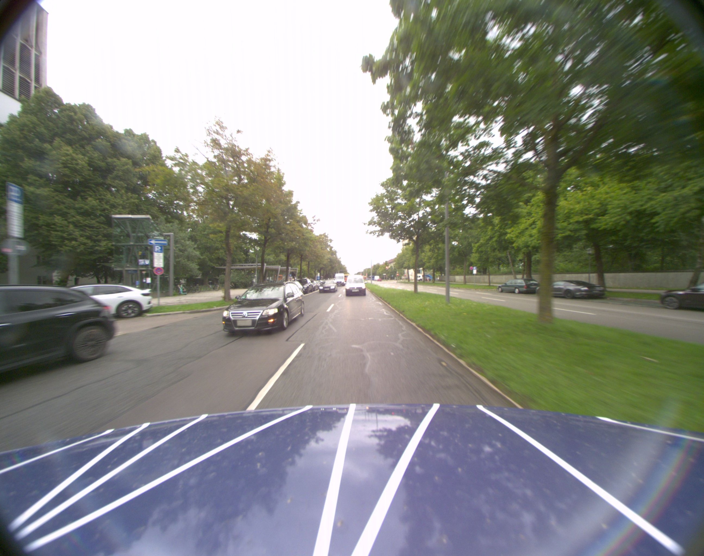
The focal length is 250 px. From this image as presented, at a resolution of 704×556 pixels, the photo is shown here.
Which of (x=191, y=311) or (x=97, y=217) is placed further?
(x=97, y=217)

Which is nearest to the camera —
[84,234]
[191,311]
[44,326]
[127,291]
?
[44,326]

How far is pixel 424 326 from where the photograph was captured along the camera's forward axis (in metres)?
7.34

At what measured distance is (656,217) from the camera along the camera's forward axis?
13756 mm

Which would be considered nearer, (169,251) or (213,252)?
(169,251)

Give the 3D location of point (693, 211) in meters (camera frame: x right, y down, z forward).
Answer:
(17.87, -3.62, 12.99)

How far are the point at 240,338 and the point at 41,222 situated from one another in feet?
92.0

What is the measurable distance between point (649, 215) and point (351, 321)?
18231mm

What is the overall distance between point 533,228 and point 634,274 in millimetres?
15442

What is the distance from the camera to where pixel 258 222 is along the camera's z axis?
1800cm

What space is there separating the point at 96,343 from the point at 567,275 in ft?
154

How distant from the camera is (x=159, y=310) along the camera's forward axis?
43.6ft

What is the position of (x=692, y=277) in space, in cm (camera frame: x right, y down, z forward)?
(2808, -24, 2049)

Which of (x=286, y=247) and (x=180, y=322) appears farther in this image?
(x=286, y=247)

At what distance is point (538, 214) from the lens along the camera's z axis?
2251 centimetres

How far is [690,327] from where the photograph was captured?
7931mm

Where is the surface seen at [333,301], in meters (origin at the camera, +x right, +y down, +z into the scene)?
(-1.44, 1.47, 17.85)

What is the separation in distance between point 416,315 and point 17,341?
9.48m

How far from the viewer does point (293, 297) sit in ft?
30.2

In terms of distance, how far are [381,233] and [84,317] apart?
44.8 ft

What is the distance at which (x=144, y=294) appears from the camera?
39.2ft

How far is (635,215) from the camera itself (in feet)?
46.7

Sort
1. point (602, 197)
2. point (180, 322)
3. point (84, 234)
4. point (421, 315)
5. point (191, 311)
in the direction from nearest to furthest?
point (421, 315) < point (180, 322) < point (191, 311) < point (602, 197) < point (84, 234)
